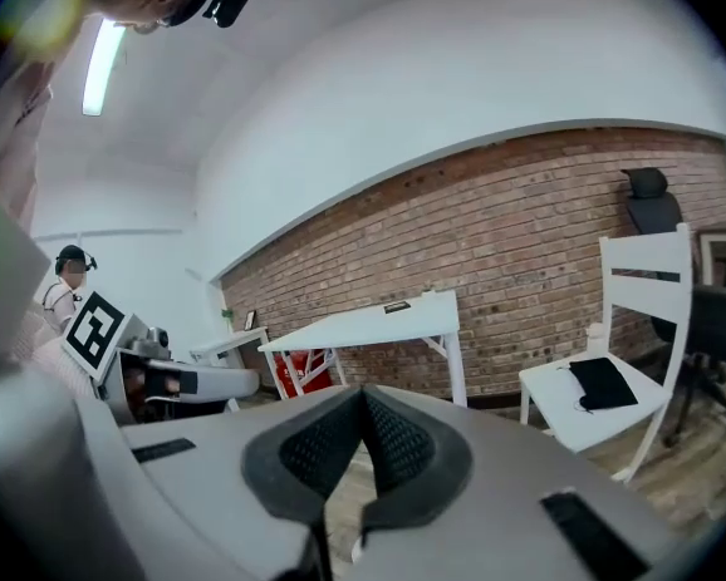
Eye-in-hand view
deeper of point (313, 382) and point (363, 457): Point (313, 382)
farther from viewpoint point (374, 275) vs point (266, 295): Point (266, 295)
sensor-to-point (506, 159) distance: 0.693 metres
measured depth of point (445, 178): 0.855 metres
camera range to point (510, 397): 0.810 metres
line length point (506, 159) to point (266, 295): 1.937 metres
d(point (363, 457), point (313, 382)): 0.595 metres
